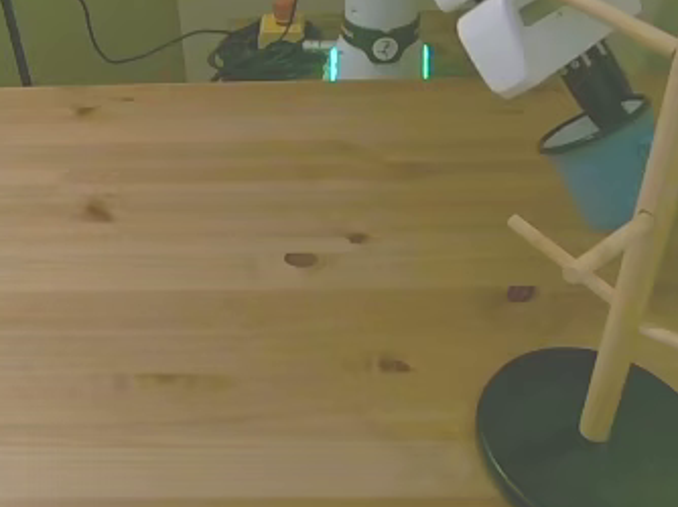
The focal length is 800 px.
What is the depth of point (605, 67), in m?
0.634
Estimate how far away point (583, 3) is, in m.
0.637
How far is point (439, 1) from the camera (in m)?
0.614
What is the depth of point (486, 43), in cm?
58.6
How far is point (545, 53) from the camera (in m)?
0.588
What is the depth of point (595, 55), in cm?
63.3
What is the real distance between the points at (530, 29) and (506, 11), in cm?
3.1
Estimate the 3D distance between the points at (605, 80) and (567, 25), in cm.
5.6
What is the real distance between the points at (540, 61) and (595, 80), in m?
0.070
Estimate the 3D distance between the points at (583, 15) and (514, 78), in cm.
10.4
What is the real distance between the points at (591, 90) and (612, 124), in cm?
3.3
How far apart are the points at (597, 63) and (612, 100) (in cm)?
3.1
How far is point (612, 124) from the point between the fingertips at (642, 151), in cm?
3.5
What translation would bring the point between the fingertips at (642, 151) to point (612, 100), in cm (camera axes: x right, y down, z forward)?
-3.2, -4.0, -1.6
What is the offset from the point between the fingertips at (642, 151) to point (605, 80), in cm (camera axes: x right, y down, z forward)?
-3.4, -5.6, -1.1
